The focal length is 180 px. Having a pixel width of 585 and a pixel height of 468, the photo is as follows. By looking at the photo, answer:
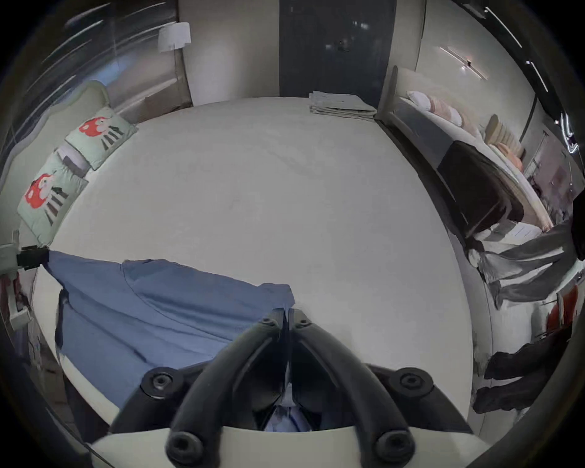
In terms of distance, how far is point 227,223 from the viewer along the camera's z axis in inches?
12.35

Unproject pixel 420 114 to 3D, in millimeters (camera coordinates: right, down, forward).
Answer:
(1367, -1281, 1247)

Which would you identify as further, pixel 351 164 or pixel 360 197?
pixel 351 164

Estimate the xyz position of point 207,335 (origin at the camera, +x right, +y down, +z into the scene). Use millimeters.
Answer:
(-109, 132, 185)

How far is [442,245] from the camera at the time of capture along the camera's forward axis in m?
0.31

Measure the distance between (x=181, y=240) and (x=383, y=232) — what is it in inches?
15.43

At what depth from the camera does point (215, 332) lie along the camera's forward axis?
7.39 inches

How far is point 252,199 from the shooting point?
34.9cm

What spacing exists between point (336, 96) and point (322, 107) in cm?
27.7

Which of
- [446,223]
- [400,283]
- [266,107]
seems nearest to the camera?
[400,283]

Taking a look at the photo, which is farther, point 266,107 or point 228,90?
point 228,90

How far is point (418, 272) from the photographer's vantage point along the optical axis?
0.27m

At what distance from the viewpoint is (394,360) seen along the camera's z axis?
193 millimetres

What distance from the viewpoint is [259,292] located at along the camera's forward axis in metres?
0.23

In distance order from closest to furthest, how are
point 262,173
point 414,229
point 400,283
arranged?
1. point 400,283
2. point 414,229
3. point 262,173

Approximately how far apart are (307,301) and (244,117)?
2.444ft

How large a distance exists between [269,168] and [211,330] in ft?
1.19

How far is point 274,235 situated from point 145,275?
23.9 centimetres

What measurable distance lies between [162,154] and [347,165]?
62.8 cm

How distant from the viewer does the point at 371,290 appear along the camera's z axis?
25.5 cm

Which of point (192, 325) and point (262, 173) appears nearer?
point (192, 325)

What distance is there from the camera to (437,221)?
0.34m

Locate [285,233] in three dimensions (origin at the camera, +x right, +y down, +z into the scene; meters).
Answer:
(-0.013, -0.001, 0.306)
